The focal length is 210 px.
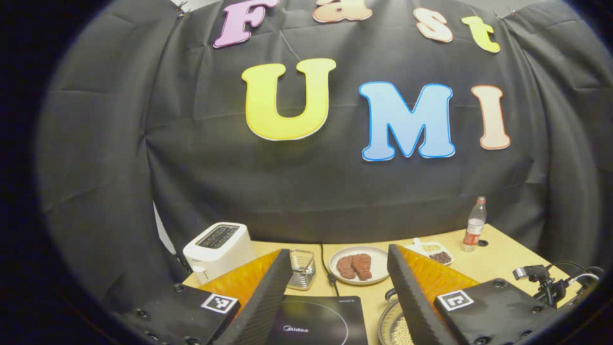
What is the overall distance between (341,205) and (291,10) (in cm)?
97.0

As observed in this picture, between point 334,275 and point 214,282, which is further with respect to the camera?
point 334,275

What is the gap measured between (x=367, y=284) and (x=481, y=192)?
65.7cm

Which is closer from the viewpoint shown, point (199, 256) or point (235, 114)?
point (199, 256)

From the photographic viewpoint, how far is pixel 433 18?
50.0 centimetres

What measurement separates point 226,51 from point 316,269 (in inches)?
40.64

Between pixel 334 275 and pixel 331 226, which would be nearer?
pixel 334 275

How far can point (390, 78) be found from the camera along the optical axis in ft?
2.020

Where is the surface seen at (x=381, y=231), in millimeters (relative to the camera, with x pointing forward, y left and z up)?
(761, -298, -281)

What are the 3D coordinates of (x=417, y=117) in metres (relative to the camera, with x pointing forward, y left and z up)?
(0.621, -0.392, 0.220)

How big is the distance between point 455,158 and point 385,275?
0.555m

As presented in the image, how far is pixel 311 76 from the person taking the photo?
2.138 ft

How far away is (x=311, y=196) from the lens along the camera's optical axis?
755 mm

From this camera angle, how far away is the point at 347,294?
0.484 m

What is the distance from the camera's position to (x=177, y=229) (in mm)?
900

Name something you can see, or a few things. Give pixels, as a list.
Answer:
- induction cooktop (311, 337)

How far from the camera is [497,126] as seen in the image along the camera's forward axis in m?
0.554

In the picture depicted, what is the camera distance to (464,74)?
54.9 cm
